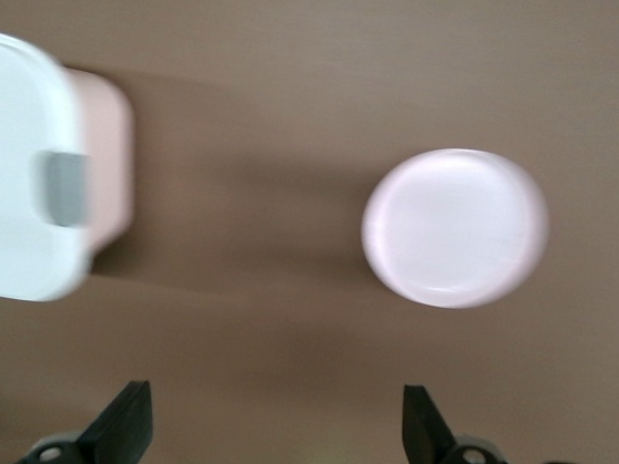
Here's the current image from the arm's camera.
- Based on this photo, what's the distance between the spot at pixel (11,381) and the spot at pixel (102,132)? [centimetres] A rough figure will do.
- 46 centimetres
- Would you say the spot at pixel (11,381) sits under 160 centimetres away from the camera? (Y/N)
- Y
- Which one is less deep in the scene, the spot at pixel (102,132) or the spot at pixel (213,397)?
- the spot at pixel (102,132)
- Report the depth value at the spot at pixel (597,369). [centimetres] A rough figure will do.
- 53 centimetres
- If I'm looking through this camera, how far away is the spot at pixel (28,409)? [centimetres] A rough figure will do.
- 65 centimetres
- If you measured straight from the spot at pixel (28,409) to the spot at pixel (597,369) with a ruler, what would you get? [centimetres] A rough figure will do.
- 81 centimetres
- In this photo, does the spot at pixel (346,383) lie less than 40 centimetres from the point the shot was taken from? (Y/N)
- N
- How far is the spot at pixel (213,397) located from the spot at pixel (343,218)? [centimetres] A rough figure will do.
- 32 centimetres
